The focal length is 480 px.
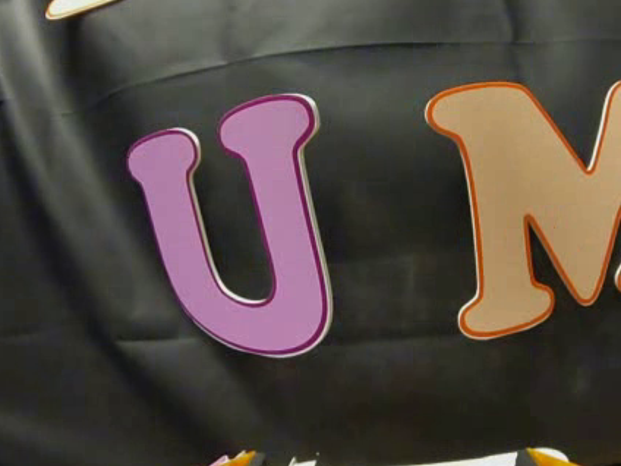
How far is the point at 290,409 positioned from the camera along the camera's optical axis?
61.1cm

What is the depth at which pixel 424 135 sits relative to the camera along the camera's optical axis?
0.546 m

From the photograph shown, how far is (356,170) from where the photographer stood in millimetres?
564

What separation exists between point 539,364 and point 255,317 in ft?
1.206

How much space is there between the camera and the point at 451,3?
1.813ft

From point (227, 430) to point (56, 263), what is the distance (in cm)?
38.4

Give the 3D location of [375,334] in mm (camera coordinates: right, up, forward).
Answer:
(78, -142, 558)

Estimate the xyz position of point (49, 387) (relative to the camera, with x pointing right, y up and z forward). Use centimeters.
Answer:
(-41.8, -26.1, 61.0)

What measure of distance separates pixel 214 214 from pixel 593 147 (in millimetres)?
499

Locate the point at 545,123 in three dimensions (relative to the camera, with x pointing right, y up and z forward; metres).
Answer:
(0.285, 0.157, 0.510)

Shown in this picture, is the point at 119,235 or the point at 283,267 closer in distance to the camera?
the point at 283,267

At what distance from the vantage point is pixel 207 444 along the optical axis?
0.664 metres

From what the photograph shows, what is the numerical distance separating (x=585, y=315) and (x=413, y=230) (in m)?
0.255

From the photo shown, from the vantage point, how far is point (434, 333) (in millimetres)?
543

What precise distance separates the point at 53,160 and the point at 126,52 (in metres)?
0.222

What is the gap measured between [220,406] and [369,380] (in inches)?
9.22

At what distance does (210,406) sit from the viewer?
642 millimetres

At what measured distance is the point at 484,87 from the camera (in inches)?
20.83

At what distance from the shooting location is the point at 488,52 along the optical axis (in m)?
0.538
